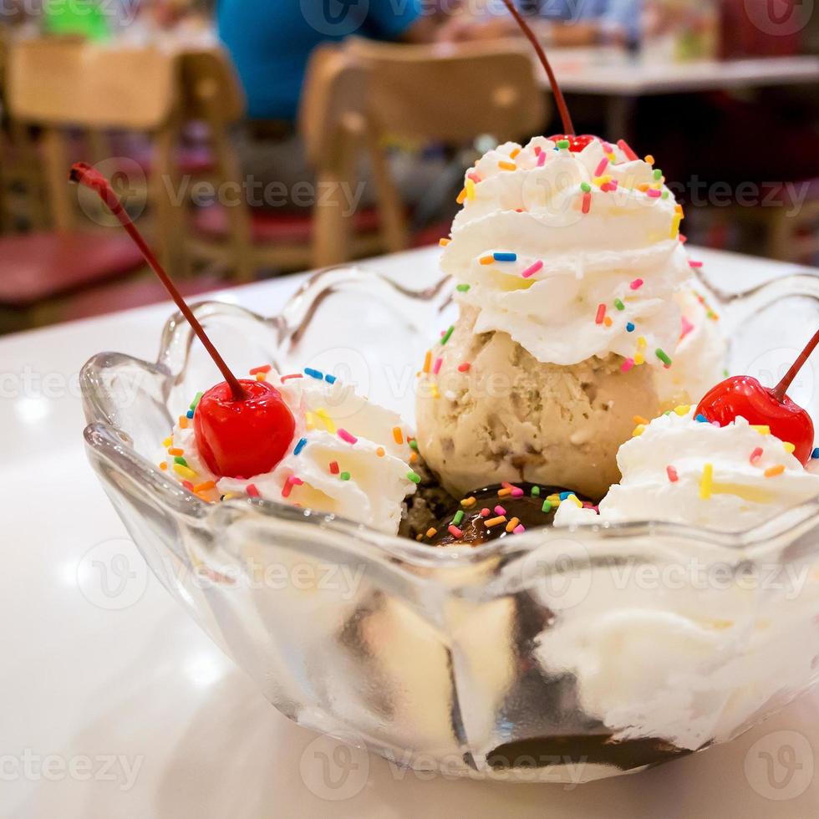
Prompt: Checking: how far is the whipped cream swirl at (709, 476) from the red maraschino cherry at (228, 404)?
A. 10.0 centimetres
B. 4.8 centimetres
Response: A.

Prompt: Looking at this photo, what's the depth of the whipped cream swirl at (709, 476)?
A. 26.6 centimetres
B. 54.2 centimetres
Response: A.

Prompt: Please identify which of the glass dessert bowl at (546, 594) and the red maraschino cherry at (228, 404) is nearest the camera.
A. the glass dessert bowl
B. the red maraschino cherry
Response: A.

